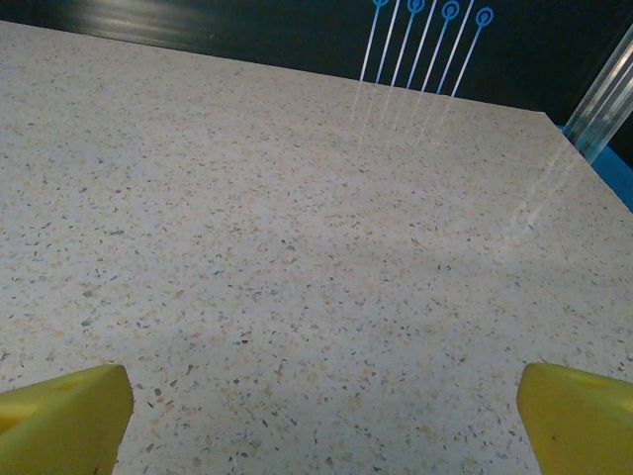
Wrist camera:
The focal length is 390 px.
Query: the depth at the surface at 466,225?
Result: about 28.4 cm
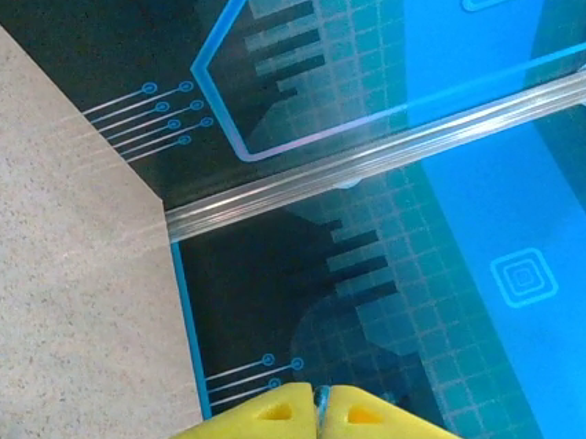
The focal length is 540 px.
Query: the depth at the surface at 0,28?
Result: about 50.7 cm
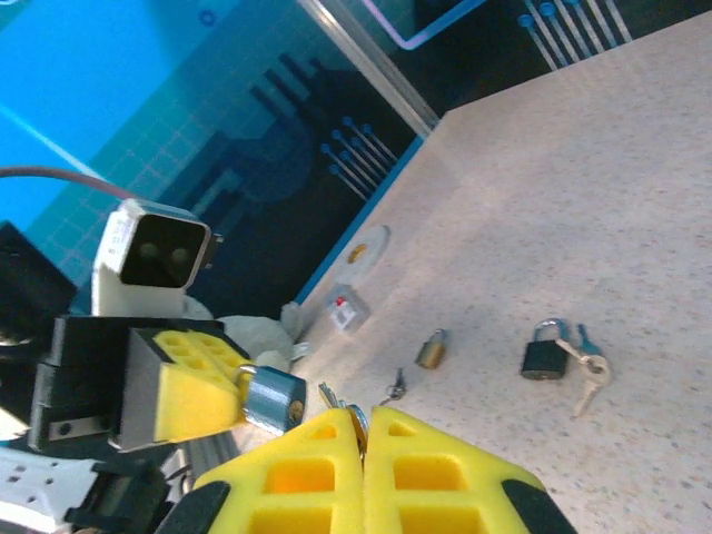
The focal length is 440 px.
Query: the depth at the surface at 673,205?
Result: about 33.7 cm
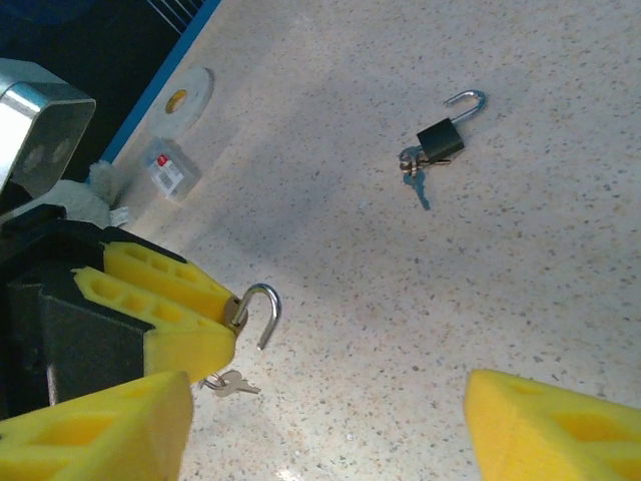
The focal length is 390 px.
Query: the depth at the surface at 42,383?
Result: about 13.6 cm
